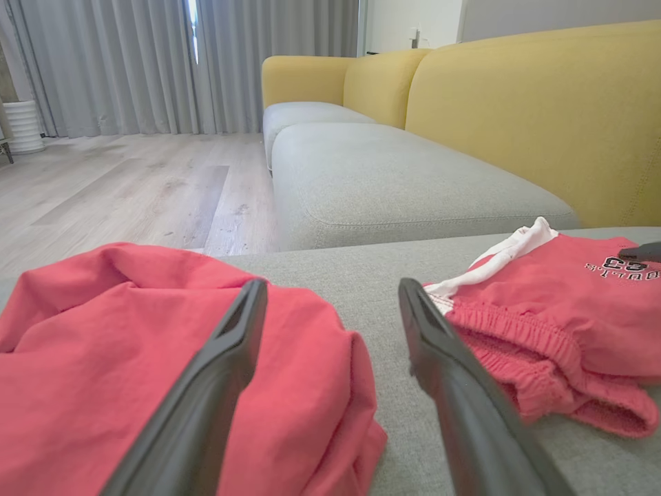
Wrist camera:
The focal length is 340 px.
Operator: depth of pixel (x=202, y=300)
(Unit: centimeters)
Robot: Depth: 16.3 cm.
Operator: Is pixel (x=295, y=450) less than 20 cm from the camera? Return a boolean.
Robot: True
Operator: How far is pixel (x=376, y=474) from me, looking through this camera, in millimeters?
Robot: It's 151 mm away.
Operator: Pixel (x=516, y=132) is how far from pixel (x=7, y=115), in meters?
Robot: About 3.071 m.
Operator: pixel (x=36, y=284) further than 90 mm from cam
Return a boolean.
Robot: True
